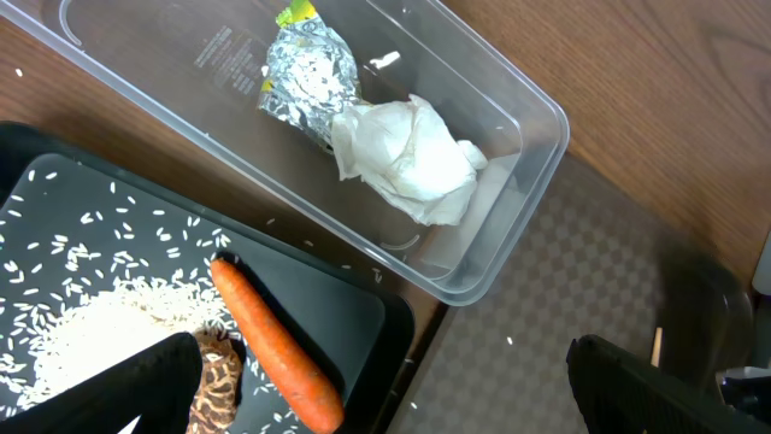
You're trying to reach the carrot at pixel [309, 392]. Move left or right?
left
How far do the arm's fingertips sit from the black tray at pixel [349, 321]?
about 0.199 metres
the depth at the carrot?
about 0.252 metres
wrist view, how much up or down to line the jaws with the carrot?
down by 0.141 metres
